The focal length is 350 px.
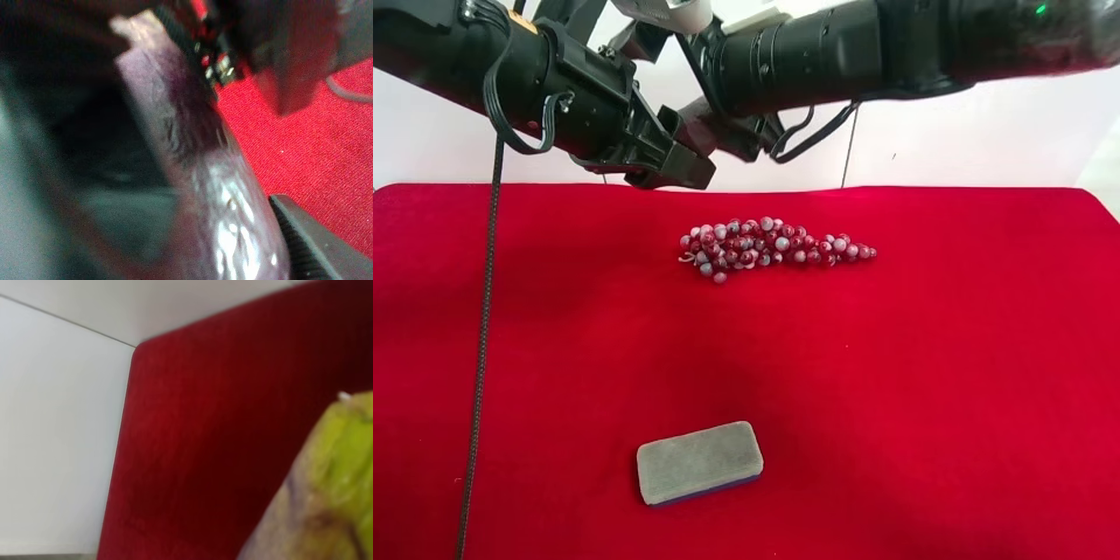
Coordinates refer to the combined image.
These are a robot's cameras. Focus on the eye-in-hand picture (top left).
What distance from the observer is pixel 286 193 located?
376 mm

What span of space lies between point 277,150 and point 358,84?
143 mm

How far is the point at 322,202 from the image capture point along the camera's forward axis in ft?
1.231

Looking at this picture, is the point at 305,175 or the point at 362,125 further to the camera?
the point at 362,125

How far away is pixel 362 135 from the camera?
0.412 m

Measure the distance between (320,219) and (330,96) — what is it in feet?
0.503

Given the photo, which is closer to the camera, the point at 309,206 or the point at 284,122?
the point at 309,206

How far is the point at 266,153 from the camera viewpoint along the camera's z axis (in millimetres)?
393

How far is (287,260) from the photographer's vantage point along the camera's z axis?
0.262 feet

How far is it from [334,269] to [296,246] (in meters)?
0.012

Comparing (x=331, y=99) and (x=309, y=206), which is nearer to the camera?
(x=309, y=206)

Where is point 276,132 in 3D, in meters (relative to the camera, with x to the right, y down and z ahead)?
(0.100, -0.009, 0.404)

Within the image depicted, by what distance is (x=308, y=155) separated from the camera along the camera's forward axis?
0.396m

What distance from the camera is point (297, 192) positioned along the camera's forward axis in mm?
378

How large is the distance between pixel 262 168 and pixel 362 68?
195 millimetres

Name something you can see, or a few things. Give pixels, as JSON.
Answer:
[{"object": "eggplant", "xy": [198, 152]}]

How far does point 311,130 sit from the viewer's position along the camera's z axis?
409 millimetres

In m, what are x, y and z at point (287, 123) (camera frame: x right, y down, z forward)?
(0.115, -0.020, 0.410)
